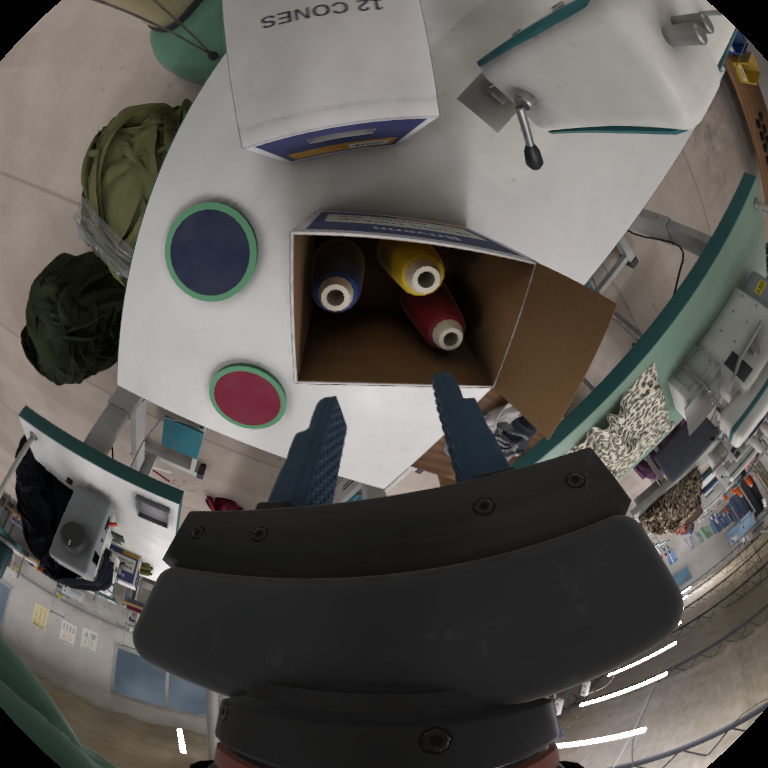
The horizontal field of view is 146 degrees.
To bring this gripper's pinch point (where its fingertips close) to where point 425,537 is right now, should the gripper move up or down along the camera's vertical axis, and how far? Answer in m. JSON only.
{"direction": "down", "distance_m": 0.020}

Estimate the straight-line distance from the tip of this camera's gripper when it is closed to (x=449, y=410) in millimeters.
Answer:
45

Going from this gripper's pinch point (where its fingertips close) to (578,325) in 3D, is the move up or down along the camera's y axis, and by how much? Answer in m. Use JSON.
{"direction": "up", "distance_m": 0.048}

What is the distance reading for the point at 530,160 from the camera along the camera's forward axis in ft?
0.640

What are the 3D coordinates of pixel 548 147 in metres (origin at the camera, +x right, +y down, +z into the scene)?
(0.194, -0.280, 0.242)

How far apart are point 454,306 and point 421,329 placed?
0.038 metres

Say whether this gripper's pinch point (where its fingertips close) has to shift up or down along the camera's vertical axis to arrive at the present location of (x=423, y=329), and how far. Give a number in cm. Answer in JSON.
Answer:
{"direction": "up", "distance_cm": 5.8}

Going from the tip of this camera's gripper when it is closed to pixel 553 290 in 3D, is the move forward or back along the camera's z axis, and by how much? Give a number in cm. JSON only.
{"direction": "forward", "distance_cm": 2.8}

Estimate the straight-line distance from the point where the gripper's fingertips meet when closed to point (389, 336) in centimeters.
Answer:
16.1

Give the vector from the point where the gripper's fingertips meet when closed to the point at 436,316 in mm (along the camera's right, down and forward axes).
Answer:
(44, -68, 104)

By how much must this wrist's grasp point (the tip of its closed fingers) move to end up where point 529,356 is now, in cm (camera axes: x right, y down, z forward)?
(11.0, -3.0, 6.0)

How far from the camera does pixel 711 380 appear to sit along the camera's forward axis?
0.407 meters

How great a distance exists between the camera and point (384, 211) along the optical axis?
11.31 inches

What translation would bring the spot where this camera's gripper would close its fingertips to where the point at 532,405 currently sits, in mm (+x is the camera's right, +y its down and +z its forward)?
(115, 8, 65)

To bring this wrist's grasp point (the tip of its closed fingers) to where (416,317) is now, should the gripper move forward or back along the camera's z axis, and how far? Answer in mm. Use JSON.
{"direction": "forward", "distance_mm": 131}

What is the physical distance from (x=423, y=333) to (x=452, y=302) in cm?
4.3

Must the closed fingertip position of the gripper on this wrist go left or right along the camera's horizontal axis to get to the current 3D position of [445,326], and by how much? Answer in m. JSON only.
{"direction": "right", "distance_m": 0.050}

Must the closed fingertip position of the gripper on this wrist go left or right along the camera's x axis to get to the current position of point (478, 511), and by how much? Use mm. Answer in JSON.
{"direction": "right", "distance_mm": 17}

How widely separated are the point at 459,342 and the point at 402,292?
0.335 feet

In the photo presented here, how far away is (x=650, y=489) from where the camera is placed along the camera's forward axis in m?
1.361
